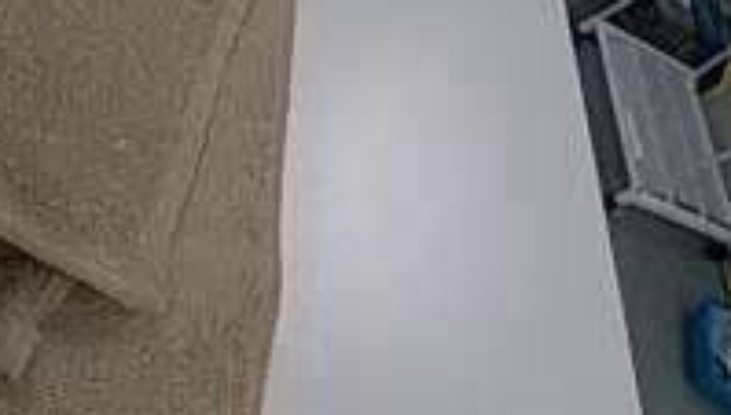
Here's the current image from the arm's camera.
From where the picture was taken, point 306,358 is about 30.3 centimeters away.
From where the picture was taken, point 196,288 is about 27.0 centimeters away.
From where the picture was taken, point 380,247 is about 35.0 centimeters away.
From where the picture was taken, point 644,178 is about 199.9 centimeters away.
